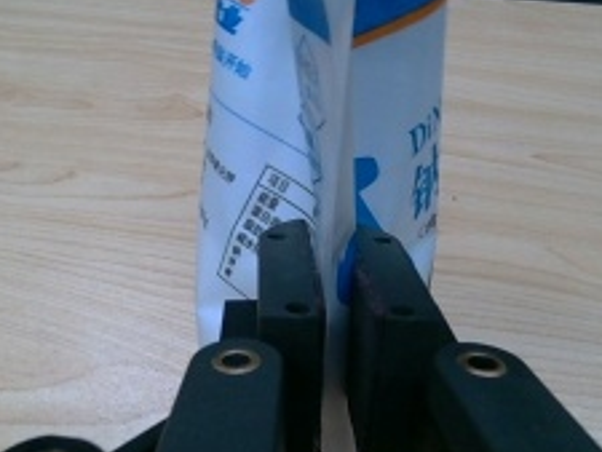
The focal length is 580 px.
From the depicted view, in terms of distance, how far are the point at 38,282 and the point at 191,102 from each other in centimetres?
13.7

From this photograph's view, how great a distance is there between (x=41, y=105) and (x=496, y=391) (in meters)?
0.328

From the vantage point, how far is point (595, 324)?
216 millimetres

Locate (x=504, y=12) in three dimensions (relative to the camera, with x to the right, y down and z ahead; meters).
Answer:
(0.132, -0.140, 0.390)

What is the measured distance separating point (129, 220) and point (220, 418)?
8.45 inches

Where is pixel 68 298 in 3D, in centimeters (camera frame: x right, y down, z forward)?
(-9.5, 2.9, 23.2)

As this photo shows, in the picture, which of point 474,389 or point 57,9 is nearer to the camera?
point 474,389

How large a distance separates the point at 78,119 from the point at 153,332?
0.521 ft

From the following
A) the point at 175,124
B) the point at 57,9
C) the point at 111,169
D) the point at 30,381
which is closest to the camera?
the point at 30,381

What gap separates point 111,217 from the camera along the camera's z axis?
26.4cm

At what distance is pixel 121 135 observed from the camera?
12.18 inches

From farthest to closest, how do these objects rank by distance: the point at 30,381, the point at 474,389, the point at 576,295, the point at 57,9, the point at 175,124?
the point at 57,9, the point at 175,124, the point at 576,295, the point at 30,381, the point at 474,389

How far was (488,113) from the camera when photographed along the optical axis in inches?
12.25

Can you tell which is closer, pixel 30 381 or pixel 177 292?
pixel 30 381

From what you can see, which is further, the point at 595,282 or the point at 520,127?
the point at 520,127

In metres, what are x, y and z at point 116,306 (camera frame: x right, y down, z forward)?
(-0.074, 0.032, 0.228)

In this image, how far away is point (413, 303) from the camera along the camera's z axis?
0.080 metres

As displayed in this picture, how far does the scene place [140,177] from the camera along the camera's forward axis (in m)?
0.283

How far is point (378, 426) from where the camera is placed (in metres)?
0.078

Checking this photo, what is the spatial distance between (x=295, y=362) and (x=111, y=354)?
15.5 cm

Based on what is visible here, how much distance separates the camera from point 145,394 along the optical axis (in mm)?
201

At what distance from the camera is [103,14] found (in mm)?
410

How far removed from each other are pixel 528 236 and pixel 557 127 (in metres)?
0.083
